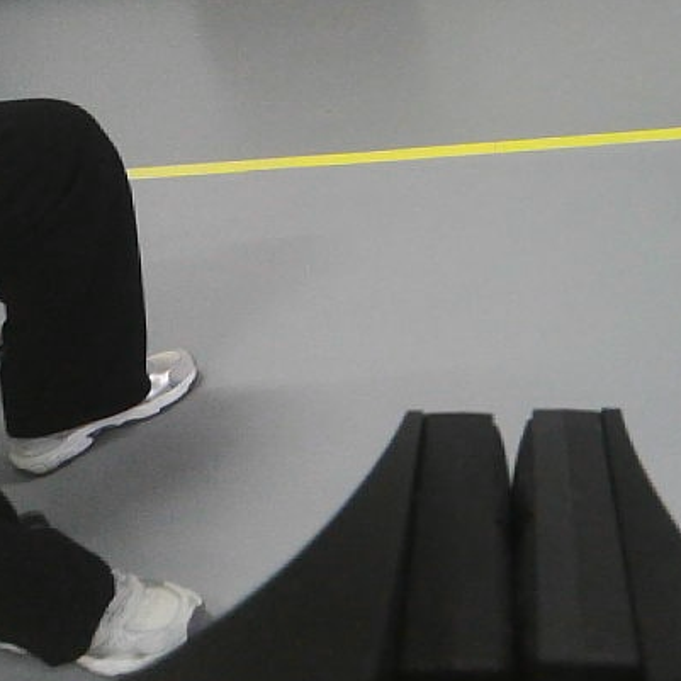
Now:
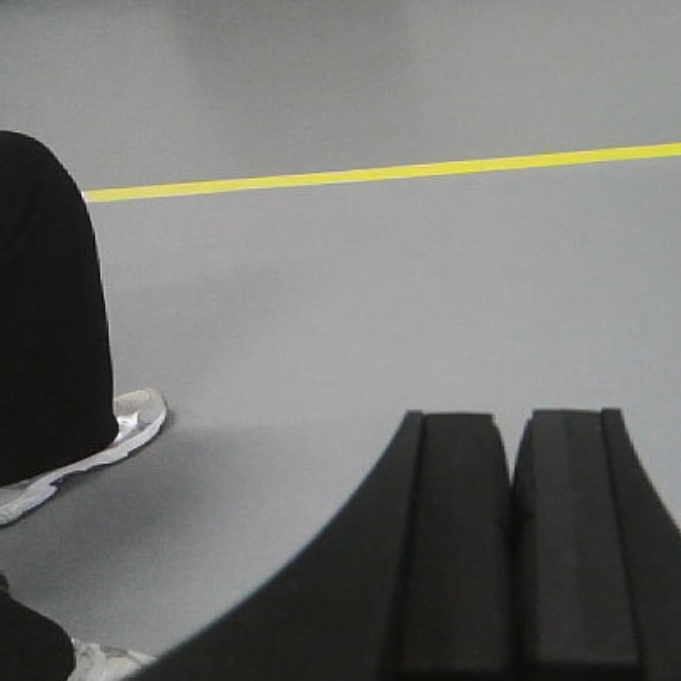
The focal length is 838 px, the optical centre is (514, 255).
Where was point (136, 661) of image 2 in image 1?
[171, 591]
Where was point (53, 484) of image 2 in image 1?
[90, 436]
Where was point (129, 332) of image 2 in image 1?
[159, 300]
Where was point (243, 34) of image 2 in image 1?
[264, 24]
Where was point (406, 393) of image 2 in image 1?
[419, 360]
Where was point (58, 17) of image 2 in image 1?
[84, 7]
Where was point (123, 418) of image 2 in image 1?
[155, 376]
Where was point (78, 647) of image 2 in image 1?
[118, 577]
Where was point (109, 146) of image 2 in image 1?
[136, 129]
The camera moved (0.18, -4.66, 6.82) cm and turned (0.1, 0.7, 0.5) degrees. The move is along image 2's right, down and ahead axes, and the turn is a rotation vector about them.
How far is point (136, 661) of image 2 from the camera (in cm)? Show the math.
In image 1: (171, 591)
Lens distortion: small
Without the rotation = (171, 591) rotated by (-0.1, -0.7, -0.5) degrees = (162, 597)
Parallax in y = 597 - 661 = -64 px
Pixels from centre = 597 - 255 = 342 px
Depth = (focal length * move down - pixels from centre * move ahead) / parallax = (838 * (-4.66) - 342 * 6.82) / (-64) = (-3905.08 - 2332.44) / (-64) = -6237.52 / (-64) = 97.5 cm
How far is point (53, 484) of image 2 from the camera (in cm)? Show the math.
In image 1: (90, 436)
Lens distortion: small
Without the rotation = (90, 436) rotated by (-0.1, -0.7, -0.5) degrees = (79, 442)
Parallax in y = 442 - 484 = -42 px
Pixels from centre = 442 - 255 = 187 px
Depth = (focal length * move down - pixels from centre * move ahead) / parallax = (838 * (-4.66) - 187 * 6.82) / (-42) = (-3905.08 - 1275.34) / (-42) = -5180.42 / (-42) = 123.3 cm
